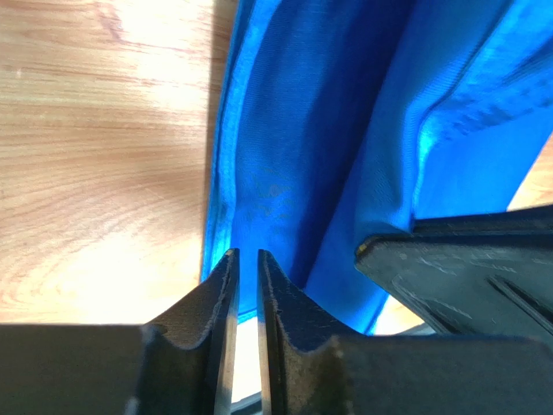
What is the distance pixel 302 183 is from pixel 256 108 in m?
0.046

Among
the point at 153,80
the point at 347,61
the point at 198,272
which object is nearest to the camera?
the point at 153,80

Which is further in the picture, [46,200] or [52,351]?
[46,200]

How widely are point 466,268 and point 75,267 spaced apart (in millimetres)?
129

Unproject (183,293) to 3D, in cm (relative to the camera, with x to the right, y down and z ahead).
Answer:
(-4.4, 4.0, 17.3)

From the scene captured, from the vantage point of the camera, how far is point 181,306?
86 millimetres

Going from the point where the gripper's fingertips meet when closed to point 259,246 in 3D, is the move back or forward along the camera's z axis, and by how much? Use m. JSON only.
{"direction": "forward", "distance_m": 0.026}

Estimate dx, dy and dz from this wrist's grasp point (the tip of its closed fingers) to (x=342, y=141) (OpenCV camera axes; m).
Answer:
(0.039, -0.048, 0.011)

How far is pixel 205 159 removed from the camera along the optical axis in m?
0.133

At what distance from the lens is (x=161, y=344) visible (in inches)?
1.30

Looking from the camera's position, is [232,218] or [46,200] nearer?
[46,200]

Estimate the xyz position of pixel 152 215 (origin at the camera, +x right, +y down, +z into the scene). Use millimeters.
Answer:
(-46, 3, 135)

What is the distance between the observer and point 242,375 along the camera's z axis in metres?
0.270

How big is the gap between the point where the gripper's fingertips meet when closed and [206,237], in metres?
0.021

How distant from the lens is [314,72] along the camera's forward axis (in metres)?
0.131

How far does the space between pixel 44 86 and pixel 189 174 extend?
0.178 ft

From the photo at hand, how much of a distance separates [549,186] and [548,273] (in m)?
0.344

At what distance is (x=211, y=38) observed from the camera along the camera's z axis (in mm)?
108

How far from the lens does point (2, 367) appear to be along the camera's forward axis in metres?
0.029

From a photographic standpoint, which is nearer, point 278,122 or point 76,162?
point 76,162

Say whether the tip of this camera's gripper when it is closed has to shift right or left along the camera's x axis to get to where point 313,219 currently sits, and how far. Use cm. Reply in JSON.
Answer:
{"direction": "right", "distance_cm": 2.9}

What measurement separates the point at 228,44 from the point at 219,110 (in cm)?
2.1

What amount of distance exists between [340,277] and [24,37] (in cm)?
13.1

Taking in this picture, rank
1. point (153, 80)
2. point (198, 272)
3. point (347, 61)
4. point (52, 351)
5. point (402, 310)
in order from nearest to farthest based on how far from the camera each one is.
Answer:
point (52, 351), point (153, 80), point (347, 61), point (198, 272), point (402, 310)

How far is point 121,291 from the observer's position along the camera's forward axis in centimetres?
15.0

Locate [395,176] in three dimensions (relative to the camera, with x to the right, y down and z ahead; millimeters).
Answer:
(38, -10, 123)

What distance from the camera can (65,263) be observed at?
0.127 metres
